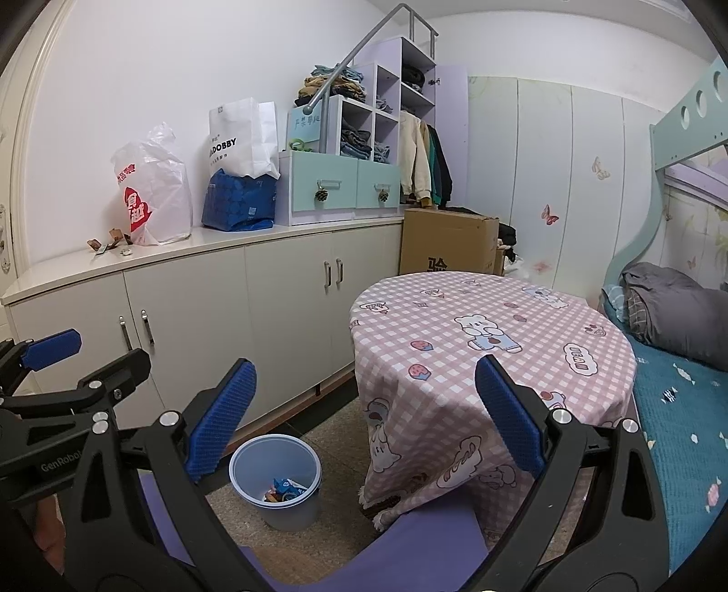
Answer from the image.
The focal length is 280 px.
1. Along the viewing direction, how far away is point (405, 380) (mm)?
approx. 309mm
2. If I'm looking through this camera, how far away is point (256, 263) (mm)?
approx. 833mm
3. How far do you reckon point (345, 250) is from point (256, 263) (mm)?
approx. 419mm
